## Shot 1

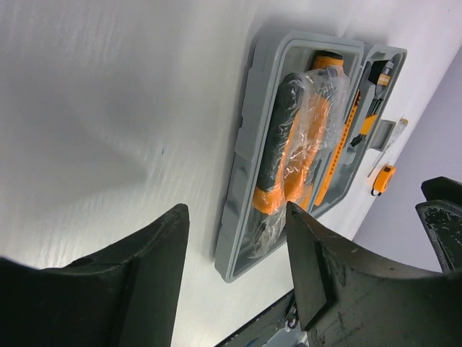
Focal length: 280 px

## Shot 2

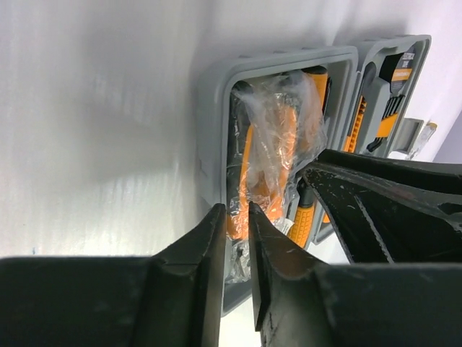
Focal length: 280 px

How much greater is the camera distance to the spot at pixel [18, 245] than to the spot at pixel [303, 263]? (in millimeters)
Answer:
About 48 mm.
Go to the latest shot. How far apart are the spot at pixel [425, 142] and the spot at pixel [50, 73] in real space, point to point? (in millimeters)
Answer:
About 568 mm.
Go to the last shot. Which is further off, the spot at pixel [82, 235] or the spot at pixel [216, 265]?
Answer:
The spot at pixel [82, 235].
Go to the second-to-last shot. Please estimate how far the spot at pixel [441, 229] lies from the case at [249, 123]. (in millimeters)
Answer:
About 119 mm.
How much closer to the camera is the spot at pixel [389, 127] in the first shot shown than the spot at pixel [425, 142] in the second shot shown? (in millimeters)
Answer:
138 mm.
